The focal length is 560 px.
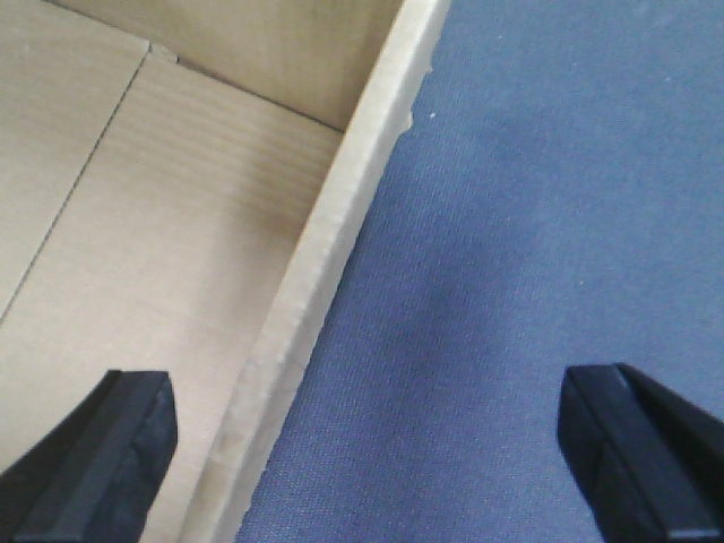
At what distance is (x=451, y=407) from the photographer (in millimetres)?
317

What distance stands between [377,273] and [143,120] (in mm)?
158

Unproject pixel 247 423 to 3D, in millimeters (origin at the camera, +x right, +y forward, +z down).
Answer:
(-20, 98, 30)

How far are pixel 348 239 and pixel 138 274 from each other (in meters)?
0.202

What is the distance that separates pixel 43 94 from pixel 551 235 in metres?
0.304

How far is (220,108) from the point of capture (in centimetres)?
31.5

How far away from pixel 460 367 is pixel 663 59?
0.245 m

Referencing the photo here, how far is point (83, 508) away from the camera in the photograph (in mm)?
75

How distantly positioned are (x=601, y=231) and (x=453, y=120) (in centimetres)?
11.4

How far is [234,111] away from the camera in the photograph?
0.314 metres

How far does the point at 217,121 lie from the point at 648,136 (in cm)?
26.7

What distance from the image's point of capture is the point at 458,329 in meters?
0.326

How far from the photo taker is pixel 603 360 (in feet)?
1.066

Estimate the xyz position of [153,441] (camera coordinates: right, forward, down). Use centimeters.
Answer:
(-3.6, 9.9, 3.3)

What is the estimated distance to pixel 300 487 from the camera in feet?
0.997

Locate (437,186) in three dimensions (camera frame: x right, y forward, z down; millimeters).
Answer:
(47, 343, -41)

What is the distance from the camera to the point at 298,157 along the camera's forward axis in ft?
1.005

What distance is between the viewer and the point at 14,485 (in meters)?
0.078
